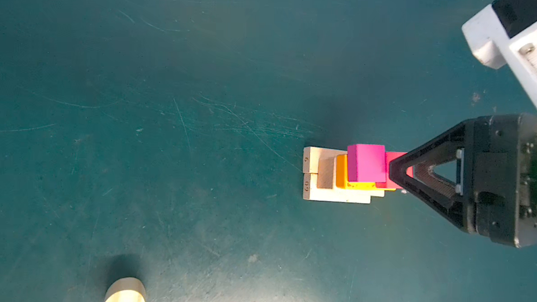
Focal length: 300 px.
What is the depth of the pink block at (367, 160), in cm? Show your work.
Actual size ≈ 3.0 cm
Opposite edges: (367, 144), (367, 181)
Size in pixels = 181 − 144 = 37 px
Depth = focal length × actual size ÷ size in pixels = 300 × 3.0 ÷ 37 = 24.3 cm
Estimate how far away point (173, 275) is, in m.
0.258
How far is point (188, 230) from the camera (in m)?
0.265
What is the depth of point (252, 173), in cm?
29.1
